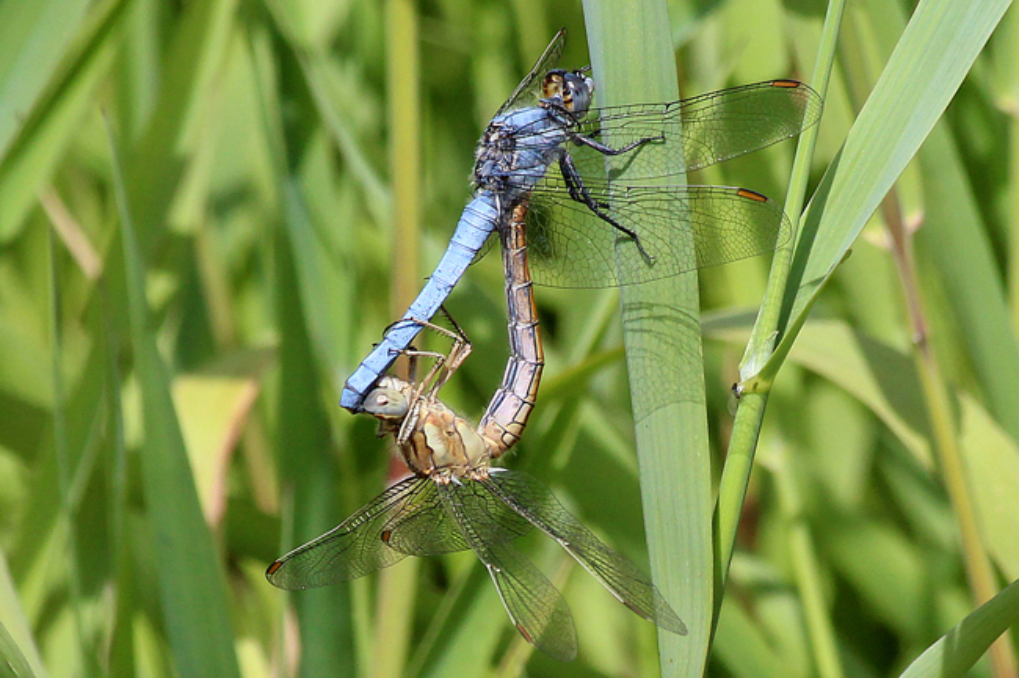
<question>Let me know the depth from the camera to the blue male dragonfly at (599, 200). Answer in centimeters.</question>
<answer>12.8 cm</answer>
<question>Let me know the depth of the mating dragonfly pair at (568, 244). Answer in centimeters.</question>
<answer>13.6 cm</answer>
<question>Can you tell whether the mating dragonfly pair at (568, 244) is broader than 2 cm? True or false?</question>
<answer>True</answer>
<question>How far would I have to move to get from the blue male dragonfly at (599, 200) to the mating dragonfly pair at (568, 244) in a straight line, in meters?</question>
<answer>0.009 m</answer>
